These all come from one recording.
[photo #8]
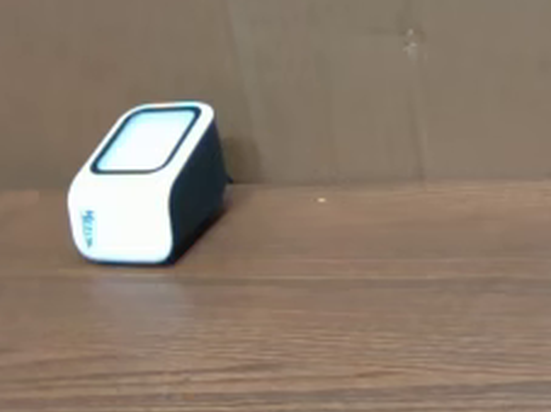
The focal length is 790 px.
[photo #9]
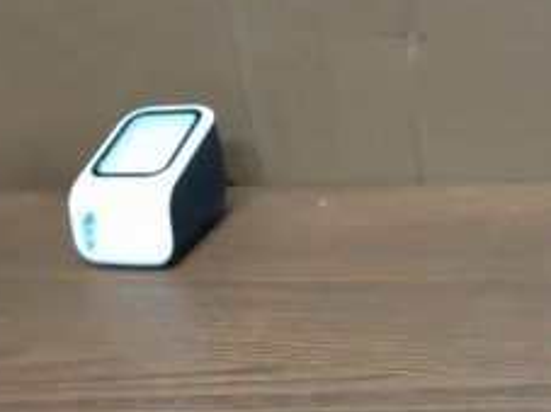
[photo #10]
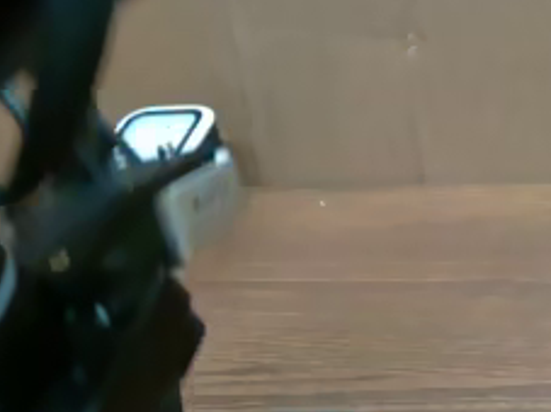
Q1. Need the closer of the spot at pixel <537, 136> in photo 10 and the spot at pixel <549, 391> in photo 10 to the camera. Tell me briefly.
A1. The spot at pixel <549, 391> in photo 10.

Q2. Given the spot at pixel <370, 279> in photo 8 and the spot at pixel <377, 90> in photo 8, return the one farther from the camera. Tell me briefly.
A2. Looks like the spot at pixel <377, 90> in photo 8.

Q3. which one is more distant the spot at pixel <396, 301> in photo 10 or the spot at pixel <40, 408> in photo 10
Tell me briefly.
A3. The spot at pixel <396, 301> in photo 10, by depth.

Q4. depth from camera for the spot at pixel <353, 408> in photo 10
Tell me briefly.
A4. Estimated at 40.7 cm.

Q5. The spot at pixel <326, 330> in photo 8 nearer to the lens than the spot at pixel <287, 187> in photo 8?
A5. yes

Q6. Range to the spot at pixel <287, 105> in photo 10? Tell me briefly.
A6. That's 67.6 cm.

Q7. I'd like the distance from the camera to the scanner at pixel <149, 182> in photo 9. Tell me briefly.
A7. It's roughly 58.7 cm from the lens.

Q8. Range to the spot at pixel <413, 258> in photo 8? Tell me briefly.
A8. 53.6 cm from the camera.

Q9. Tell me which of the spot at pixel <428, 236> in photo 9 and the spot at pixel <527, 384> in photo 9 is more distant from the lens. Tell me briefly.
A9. The spot at pixel <428, 236> in photo 9, I'd say.

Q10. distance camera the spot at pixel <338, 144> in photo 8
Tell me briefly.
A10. Roughly 67.4 cm from the viewpoint.

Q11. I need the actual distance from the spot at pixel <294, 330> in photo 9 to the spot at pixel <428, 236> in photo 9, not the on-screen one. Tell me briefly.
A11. I get 14.0 cm.

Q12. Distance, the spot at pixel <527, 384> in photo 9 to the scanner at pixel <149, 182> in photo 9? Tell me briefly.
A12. Around 31.2 cm.

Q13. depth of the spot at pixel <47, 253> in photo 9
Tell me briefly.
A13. 67.0 cm or so.

